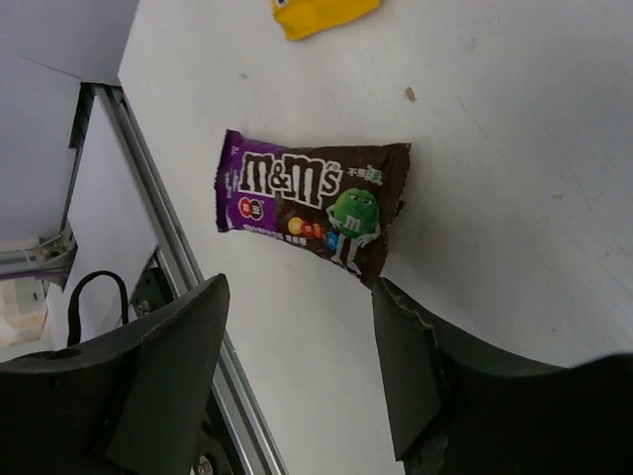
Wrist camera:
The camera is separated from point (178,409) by 96 millimeters.
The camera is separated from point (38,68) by 377 millimeters.
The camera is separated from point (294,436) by 246 millimeters.
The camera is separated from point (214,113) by 268 millimeters.
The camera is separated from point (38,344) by 799 millimeters.
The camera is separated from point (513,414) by 50 millimeters.
